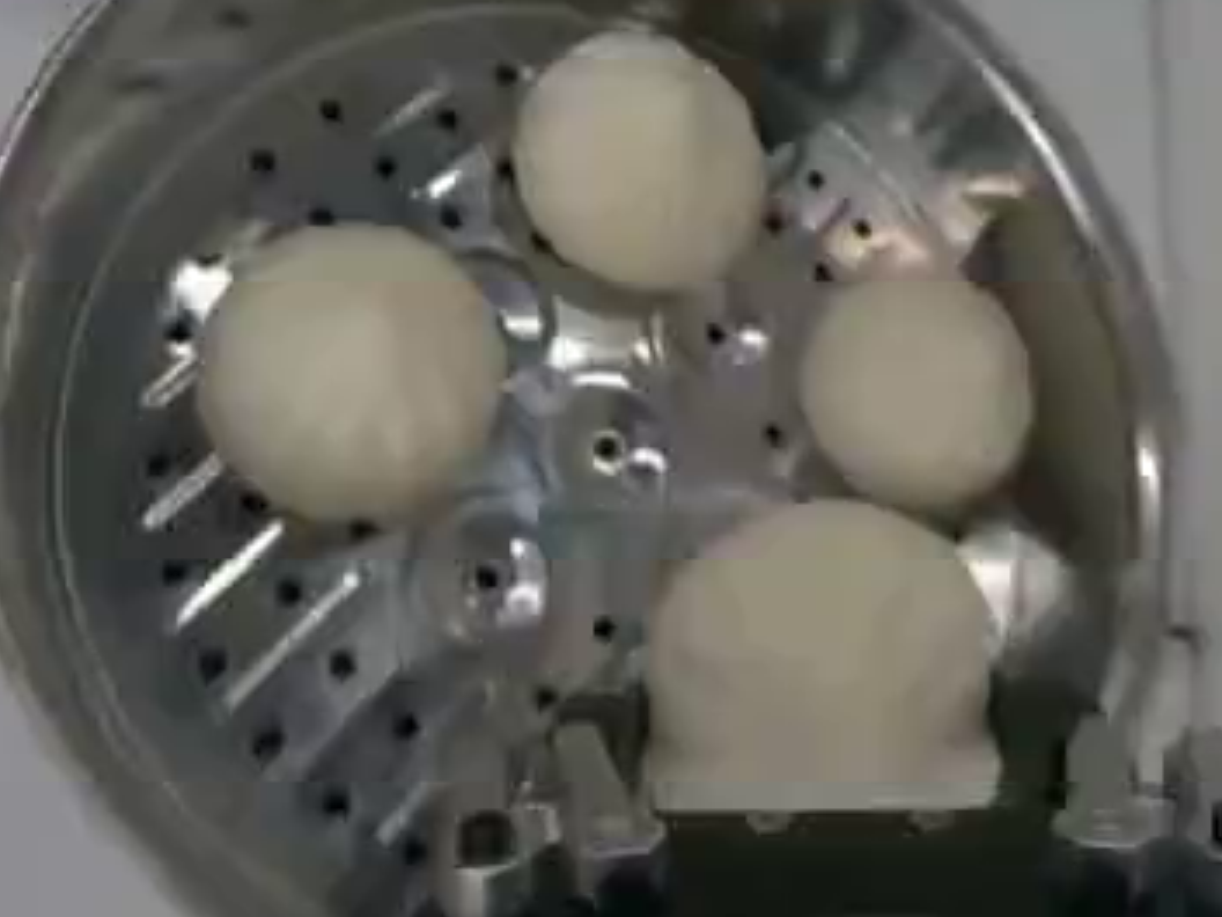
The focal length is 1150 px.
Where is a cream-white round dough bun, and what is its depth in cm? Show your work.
Position in the image: (355, 345)
Edges: (203, 371), (505, 371)
Span in pixels = 505 - 203 = 302 px
Actual span ≈ 7.1 cm
Distance = focal length * actual span / span in pixels = 1150 * 7.1 / 302 = 27.0 cm
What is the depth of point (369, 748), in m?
0.292
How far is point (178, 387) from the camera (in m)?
0.295
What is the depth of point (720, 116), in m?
0.329
